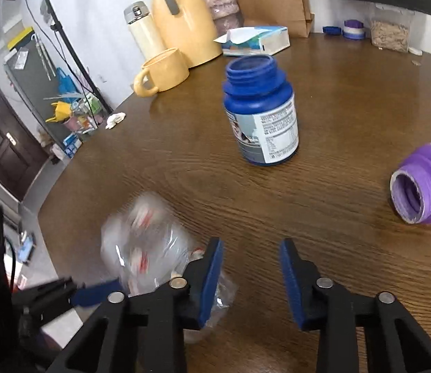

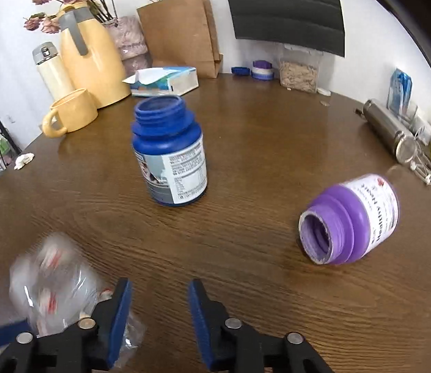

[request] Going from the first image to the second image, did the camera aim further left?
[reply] no
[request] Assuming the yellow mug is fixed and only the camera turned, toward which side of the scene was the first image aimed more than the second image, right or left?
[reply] left
